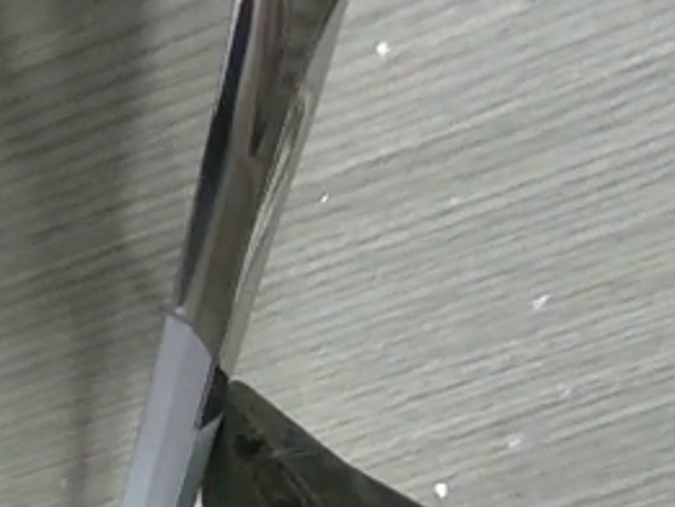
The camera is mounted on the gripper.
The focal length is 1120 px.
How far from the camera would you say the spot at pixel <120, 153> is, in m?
About 0.141 metres
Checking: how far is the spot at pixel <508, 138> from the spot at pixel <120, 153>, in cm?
About 5.1 centimetres
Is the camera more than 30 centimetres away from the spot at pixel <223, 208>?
No
